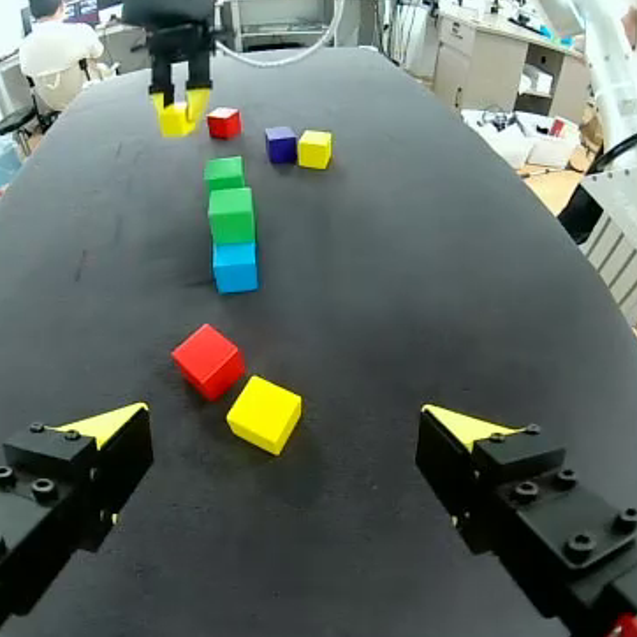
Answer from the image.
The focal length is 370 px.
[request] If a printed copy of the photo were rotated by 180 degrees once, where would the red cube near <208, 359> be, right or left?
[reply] right
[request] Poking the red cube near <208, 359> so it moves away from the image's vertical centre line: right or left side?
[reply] right
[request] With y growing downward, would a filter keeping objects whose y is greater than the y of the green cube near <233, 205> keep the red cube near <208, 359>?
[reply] yes
